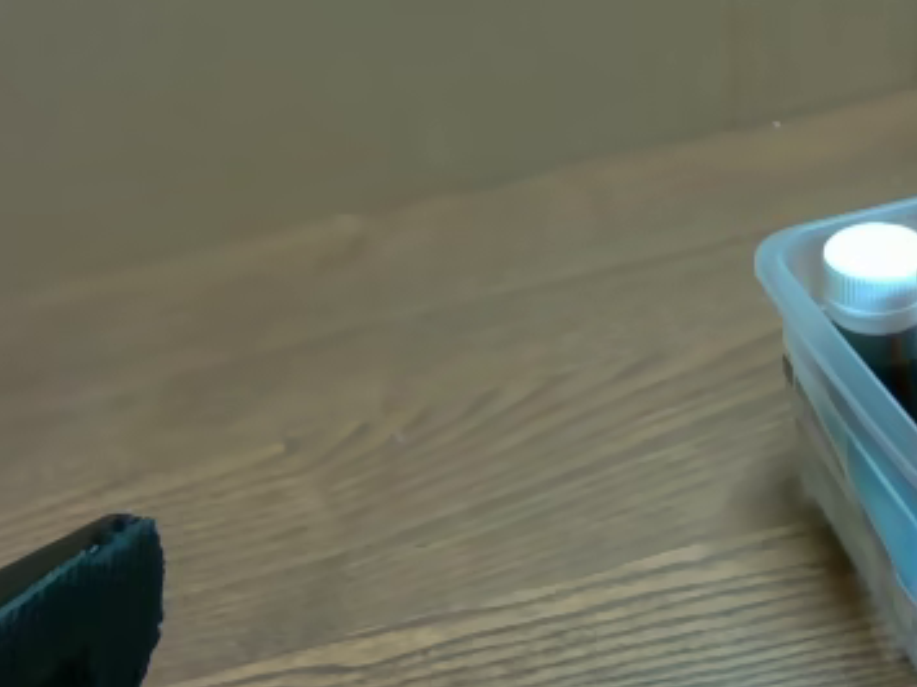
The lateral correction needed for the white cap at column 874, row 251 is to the right.
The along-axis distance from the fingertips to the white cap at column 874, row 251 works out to 147 mm.
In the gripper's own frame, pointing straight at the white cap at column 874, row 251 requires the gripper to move down.
